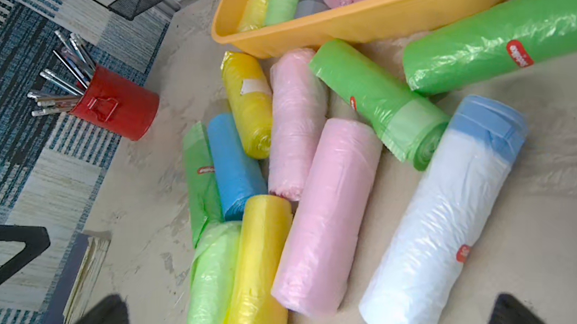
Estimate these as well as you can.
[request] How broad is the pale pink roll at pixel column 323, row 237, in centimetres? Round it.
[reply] 5 cm
